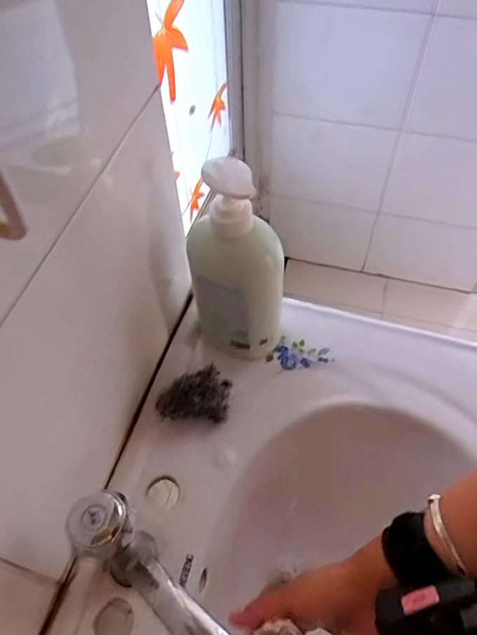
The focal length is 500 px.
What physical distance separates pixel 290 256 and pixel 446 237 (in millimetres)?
444

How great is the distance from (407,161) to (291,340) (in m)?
0.841

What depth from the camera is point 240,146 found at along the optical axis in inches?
47.66

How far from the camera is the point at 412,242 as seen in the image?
138.5 centimetres

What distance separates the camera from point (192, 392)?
1.545 feet

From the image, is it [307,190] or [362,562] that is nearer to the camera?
[362,562]

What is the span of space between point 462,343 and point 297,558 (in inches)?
11.38

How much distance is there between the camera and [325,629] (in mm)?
369

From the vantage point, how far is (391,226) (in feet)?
4.473

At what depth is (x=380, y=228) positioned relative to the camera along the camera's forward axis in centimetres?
138.0

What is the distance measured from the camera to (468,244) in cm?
133.3

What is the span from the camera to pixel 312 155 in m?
1.252

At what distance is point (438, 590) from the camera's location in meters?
0.328

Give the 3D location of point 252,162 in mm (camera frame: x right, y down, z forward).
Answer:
(35, -399, 1289)

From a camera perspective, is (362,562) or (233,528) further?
(233,528)

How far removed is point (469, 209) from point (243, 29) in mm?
689

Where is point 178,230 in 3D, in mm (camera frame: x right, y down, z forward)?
(-59, -85, 489)

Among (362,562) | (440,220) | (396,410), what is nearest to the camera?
(362,562)

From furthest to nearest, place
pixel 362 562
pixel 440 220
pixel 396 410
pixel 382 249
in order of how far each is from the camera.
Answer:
pixel 382 249 > pixel 440 220 > pixel 396 410 > pixel 362 562

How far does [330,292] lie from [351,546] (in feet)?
3.670

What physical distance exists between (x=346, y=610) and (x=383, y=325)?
292 millimetres

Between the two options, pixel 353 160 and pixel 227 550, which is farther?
pixel 353 160

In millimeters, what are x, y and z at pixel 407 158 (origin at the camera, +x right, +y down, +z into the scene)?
(402, -381, 1191)
